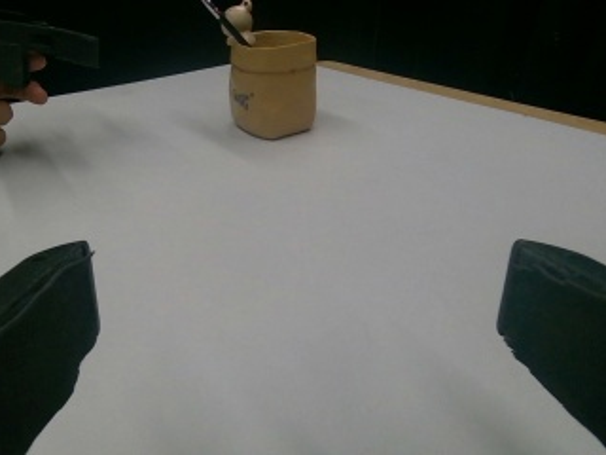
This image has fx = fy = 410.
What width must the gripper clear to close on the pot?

7.4cm

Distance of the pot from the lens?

33.7cm

